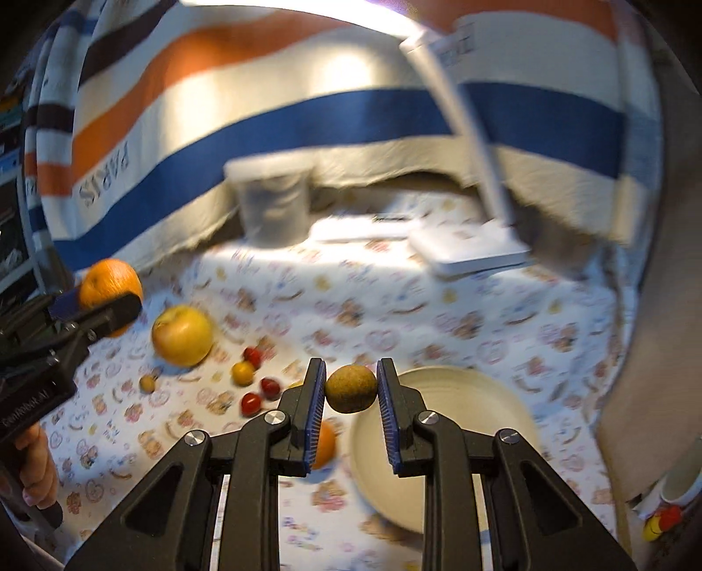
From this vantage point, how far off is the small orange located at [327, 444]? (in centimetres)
20.3 centimetres
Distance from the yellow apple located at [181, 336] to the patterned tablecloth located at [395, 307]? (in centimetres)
25.7 centimetres
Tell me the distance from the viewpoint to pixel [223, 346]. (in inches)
13.8 inches
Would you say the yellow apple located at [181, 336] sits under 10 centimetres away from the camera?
Nope
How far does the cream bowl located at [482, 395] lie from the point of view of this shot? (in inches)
10.4 inches
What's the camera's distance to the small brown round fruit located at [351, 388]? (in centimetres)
10.8 centimetres
